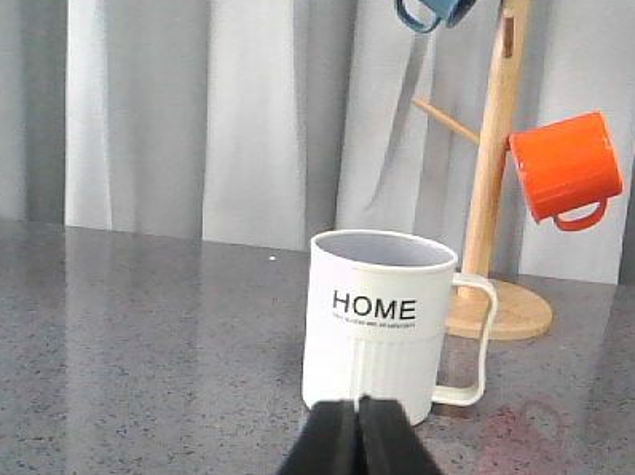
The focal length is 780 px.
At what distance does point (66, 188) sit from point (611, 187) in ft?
1.703

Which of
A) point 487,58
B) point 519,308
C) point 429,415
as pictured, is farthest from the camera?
point 487,58

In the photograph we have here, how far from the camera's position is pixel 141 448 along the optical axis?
0.395 meters

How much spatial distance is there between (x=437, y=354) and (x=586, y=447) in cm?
9.8

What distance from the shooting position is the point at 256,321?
583 millimetres

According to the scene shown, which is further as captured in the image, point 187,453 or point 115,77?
point 115,77

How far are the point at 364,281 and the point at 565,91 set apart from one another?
0.403 metres

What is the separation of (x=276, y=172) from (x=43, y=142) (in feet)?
0.807

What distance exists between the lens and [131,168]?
0.793 meters

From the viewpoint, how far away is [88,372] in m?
0.475

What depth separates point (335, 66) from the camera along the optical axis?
0.770 metres

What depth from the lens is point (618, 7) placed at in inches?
26.85

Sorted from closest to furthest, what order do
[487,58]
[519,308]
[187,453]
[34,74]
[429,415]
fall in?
[187,453] < [429,415] < [519,308] < [487,58] < [34,74]

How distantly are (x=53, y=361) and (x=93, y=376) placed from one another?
1.35 inches

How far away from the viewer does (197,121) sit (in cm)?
80.0

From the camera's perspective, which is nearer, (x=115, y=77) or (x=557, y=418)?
(x=557, y=418)

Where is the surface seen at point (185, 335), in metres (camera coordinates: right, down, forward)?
(-0.091, 0.068, 0.544)

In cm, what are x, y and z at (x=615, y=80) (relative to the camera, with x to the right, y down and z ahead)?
(26.5, -14.0, 69.7)

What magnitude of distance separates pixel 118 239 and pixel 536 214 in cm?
39.1

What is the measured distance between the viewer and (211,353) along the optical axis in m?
0.517

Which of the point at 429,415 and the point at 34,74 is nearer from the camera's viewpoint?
the point at 429,415

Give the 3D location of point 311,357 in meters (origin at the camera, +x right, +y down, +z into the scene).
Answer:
(-0.003, 0.067, 0.435)

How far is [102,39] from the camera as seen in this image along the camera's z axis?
2.426ft
